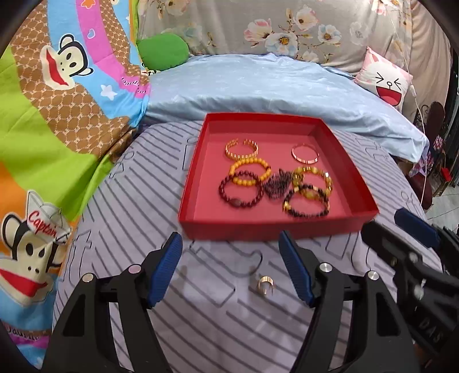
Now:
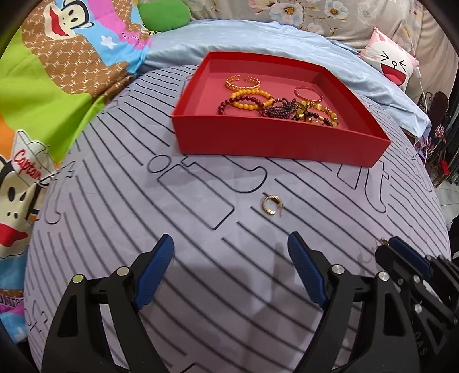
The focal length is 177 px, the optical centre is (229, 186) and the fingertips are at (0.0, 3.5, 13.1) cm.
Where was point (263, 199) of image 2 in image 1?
[258, 281]
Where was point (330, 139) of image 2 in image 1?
[318, 226]
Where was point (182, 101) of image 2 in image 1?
[186, 190]
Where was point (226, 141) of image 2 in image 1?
[228, 233]
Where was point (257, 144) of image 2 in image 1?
[253, 235]
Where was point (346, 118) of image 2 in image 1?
[341, 179]
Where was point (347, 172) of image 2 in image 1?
[335, 243]
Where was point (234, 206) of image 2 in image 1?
[235, 287]
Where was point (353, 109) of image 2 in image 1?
[347, 172]
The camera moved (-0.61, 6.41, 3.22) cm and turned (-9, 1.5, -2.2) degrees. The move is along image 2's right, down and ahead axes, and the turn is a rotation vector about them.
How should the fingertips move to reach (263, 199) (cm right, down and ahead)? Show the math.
Match in image 1: (258, 281)
Lens distortion: too large to triangulate
Depth: about 15.3 cm
Right of the camera = (x - centre x) * depth / focal length = (263 - 229) * 15.3 / 177 = 2.9 cm
Down from the camera = (y - centre y) * depth / focal length = (199 - 186) * 15.3 / 177 = 1.1 cm
From the fingertips = (right, down, depth) - fingertips = (2.9, 1.1, 15.3) - (0.0, 3.5, 13.1) = (2.9, -2.4, 2.2) cm
Is that point where the fingertips would close? no
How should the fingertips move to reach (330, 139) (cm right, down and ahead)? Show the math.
Match in image 1: (318, 226)
Lens distortion: too large to triangulate
Depth: about 14.7 cm
Right of the camera: about 9.8 cm
Down from the camera: about -4.6 cm
From the fingertips = (right, down, depth) - fingertips = (9.8, -4.6, 14.7) - (0.0, 3.5, 13.1) = (9.8, -8.1, 1.6) cm
Is that point where the fingertips would close? no
